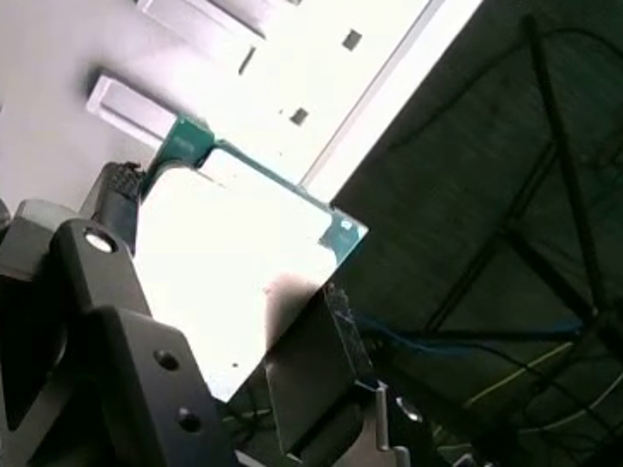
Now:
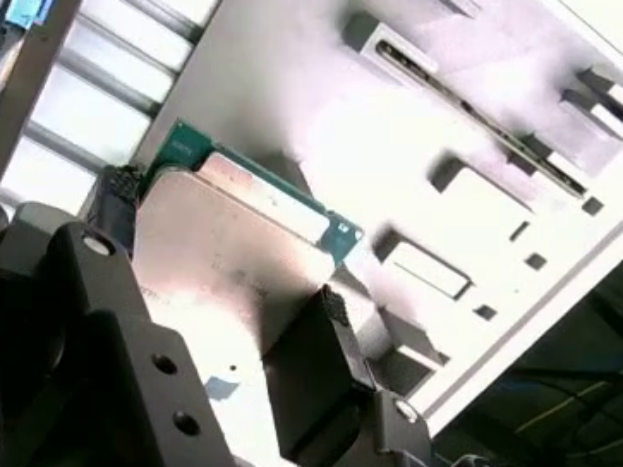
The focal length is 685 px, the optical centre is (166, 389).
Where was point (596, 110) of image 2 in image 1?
out of view
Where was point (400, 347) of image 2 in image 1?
hidden
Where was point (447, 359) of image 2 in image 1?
hidden
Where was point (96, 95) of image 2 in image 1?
out of view
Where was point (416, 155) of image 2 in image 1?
out of view
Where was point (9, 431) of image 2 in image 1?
on the gripper
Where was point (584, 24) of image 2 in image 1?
out of view
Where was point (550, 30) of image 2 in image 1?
out of view
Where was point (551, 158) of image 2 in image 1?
out of view
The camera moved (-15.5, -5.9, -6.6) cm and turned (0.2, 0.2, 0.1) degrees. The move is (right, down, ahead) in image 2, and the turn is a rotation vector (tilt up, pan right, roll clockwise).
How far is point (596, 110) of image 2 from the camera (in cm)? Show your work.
Same point in image 1: out of view, so can't triangulate
Depth by eye ≈ 31.4 cm
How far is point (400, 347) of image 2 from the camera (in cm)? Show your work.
Same point in image 1: hidden, so can't triangulate
Depth by eye ≈ 37.7 cm
